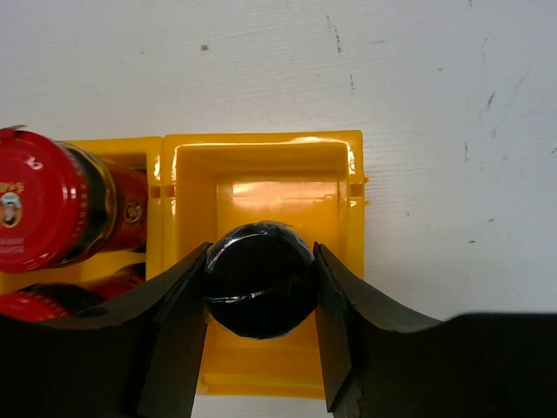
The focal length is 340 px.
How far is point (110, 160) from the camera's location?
21.8 cm

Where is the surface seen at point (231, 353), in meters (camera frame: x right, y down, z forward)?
(-0.037, 0.110, 0.268)

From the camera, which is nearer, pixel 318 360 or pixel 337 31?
pixel 318 360

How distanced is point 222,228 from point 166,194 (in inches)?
3.08

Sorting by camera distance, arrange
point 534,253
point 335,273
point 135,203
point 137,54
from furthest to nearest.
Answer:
point 137,54
point 534,253
point 135,203
point 335,273

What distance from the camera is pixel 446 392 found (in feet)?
0.127

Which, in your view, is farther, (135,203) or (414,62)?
(414,62)

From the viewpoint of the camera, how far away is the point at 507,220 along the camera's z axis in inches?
10.17

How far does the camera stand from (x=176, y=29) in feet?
0.961

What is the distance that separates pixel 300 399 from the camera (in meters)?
0.270

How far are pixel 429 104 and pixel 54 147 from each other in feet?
0.839

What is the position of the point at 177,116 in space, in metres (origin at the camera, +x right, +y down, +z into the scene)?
(-0.087, -0.084, 0.290)

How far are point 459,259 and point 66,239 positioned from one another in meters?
0.261

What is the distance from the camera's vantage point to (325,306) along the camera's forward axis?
106mm

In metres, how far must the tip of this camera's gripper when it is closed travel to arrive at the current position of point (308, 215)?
0.128

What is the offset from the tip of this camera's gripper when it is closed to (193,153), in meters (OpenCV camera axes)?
(-0.046, -0.054, 0.060)

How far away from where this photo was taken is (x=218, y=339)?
279 mm

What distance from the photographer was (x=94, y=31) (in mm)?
301

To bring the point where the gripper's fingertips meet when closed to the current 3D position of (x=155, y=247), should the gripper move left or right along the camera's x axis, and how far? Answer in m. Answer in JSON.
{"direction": "left", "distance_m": 0.069}

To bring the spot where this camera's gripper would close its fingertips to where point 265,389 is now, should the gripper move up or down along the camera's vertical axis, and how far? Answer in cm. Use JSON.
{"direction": "down", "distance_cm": 10.3}

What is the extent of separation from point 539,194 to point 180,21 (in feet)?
1.063

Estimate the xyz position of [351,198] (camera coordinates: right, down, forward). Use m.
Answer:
(0.042, -0.009, 0.196)

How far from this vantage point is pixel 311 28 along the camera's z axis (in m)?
0.280

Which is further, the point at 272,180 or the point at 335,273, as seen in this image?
the point at 272,180

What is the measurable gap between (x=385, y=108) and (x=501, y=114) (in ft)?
0.289

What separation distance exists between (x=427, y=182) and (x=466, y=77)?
8.9 cm

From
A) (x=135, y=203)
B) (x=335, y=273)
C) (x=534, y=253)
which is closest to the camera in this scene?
(x=335, y=273)
